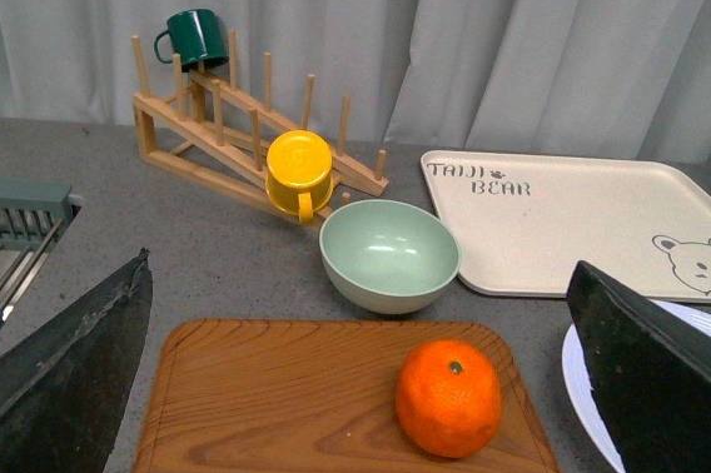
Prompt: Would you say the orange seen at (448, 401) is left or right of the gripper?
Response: Right

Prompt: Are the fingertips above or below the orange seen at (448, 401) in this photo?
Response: Above

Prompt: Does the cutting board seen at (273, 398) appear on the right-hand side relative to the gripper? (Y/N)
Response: N

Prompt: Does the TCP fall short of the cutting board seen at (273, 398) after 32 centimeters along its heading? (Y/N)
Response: N

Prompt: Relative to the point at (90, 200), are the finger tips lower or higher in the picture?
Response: Lower

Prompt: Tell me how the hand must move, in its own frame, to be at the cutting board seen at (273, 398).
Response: Left by 2 inches, down by 11 inches, forward by 7 inches

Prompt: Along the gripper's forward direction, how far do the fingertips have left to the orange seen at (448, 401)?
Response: 5 inches

